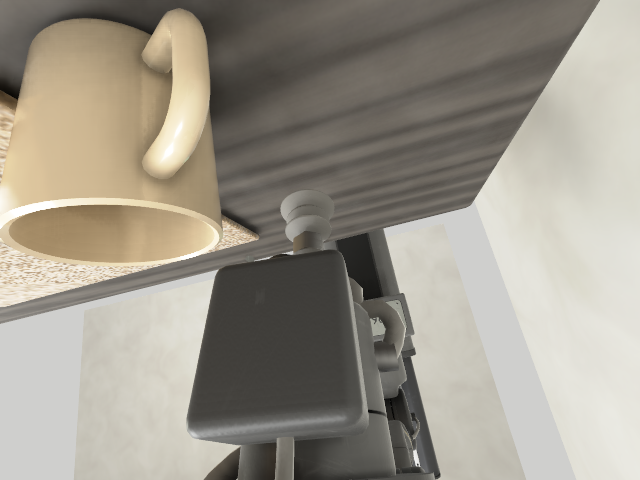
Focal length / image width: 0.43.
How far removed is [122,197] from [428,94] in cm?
19.1

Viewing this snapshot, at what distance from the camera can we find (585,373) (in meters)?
1.082

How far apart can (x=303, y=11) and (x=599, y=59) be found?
943mm

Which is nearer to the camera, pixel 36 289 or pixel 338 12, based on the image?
pixel 338 12

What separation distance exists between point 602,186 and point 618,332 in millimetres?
443

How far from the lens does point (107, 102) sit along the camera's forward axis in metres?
0.105

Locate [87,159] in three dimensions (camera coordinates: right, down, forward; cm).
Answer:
(-7.7, -2.7, 9.6)

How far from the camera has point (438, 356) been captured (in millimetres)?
2983

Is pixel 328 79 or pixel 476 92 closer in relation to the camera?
pixel 328 79

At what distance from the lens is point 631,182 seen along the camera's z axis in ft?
2.280

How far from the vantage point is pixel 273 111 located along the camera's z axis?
0.611 ft

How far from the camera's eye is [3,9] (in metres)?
0.112

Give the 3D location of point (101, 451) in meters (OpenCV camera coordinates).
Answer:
(-2.801, 2.711, 3.722)

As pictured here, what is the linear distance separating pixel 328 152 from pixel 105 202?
6.91 inches

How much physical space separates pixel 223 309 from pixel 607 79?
102.2 cm

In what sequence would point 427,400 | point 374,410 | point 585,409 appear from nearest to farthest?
1. point 374,410
2. point 585,409
3. point 427,400

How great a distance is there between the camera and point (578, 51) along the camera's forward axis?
2.466 feet

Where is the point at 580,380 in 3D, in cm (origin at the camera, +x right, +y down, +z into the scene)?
(101.1, 54.5, 112.7)

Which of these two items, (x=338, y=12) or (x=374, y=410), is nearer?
(x=374, y=410)

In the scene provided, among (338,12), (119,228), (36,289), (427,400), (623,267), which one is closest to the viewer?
(338,12)

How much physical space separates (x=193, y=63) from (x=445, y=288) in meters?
3.384

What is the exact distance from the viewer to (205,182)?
126 mm

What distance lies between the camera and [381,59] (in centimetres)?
16.3
